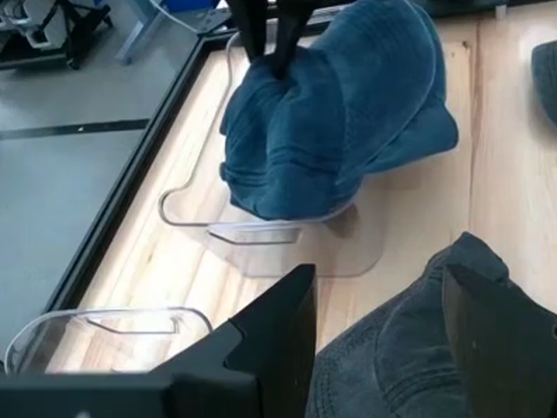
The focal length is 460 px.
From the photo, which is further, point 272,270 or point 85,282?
point 85,282

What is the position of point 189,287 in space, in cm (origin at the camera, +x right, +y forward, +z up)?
(-8.4, 45.7, -7.6)

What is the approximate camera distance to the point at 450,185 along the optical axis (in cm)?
40.2

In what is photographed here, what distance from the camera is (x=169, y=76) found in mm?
2484

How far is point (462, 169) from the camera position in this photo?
40.6cm

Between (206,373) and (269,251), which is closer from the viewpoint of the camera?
(206,373)

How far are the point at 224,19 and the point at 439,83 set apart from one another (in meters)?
0.47

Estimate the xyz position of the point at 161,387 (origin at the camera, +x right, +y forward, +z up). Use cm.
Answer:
(-0.9, 3.6, -1.4)

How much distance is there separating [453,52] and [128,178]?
40.8cm

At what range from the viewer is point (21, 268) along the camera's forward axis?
2015mm

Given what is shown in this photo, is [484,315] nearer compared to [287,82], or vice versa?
[484,315]

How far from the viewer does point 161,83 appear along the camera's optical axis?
2.48 meters

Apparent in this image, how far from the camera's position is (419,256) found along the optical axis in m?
0.37

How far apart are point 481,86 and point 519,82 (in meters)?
0.04

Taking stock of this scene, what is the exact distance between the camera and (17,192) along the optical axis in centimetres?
236.6

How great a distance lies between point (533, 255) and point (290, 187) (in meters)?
0.20

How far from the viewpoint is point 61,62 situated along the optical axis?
2.97m

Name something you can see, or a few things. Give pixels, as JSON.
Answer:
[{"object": "clear bin", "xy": [258, 221]}]
